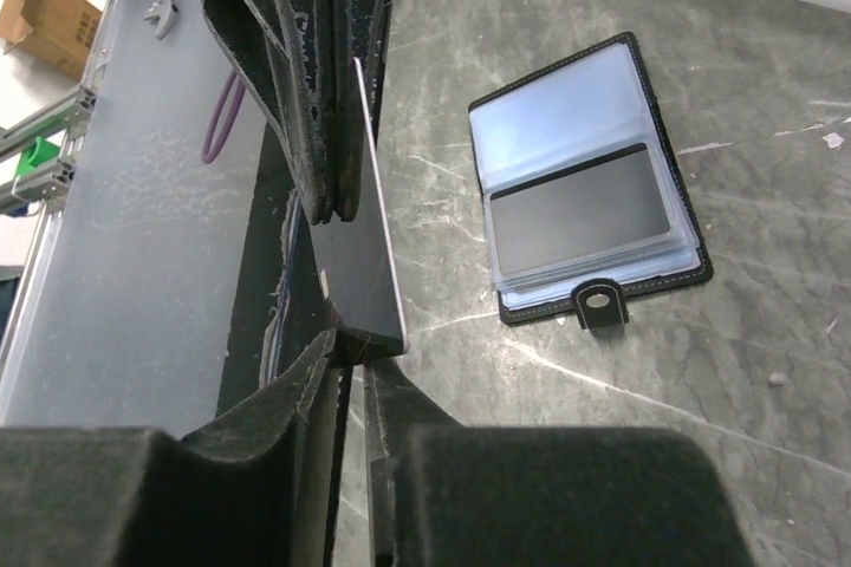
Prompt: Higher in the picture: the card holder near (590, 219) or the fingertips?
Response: The card holder near (590, 219)

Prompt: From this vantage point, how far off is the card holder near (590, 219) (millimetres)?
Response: About 266 mm

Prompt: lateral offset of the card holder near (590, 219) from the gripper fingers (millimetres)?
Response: Right: 121 mm

